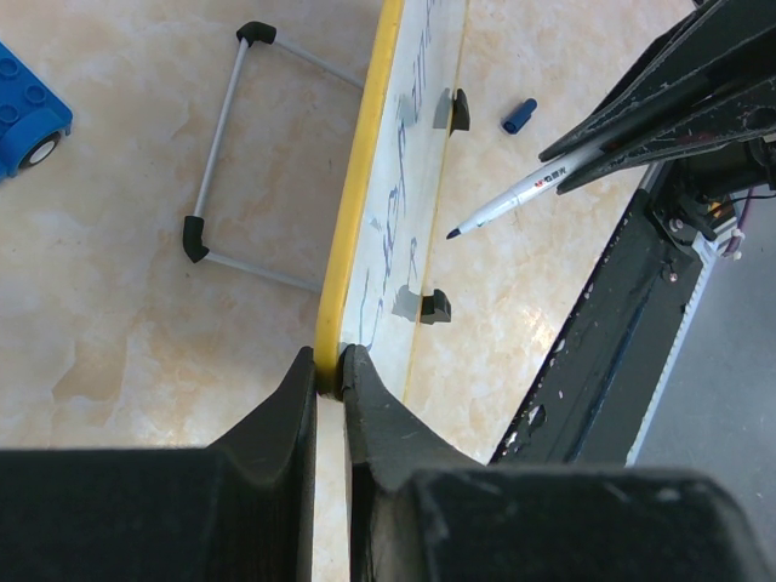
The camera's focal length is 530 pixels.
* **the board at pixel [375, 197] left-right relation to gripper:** right
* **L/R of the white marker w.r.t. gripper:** right
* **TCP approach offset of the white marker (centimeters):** 11.1
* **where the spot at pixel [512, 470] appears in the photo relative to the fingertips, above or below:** below
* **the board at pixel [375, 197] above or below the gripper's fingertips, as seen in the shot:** above
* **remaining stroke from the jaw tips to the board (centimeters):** 3.3
